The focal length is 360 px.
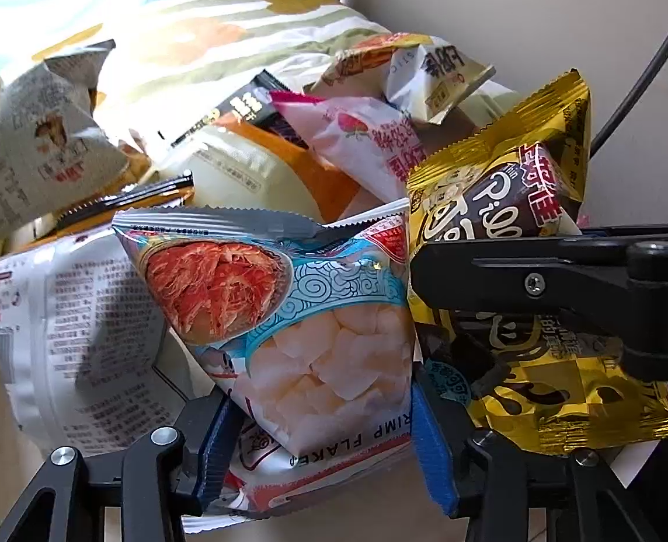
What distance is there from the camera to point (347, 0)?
1031 millimetres

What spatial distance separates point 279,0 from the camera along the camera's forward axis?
84.1 centimetres

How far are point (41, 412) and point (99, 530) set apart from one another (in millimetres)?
65

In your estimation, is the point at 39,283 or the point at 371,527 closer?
the point at 39,283

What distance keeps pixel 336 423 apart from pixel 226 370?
0.034m

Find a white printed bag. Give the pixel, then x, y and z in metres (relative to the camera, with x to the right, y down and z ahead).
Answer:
(74, 341), at (-0.088, 0.024, 0.098)

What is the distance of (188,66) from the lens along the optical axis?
2.034ft

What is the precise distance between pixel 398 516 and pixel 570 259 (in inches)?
5.19

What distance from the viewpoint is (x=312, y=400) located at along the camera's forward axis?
9.2cm

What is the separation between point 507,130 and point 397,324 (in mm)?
66

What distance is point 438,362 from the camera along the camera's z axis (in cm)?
9.9

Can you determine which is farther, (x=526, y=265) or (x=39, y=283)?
(x=39, y=283)

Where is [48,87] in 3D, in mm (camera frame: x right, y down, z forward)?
(-143, -95, 121)

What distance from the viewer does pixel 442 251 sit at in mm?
86

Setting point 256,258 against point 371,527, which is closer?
point 256,258

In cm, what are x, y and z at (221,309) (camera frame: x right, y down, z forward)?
(-2.9, 1.0, 8.9)

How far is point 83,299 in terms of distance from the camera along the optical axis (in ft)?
0.336

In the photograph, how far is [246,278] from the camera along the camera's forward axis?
0.090m
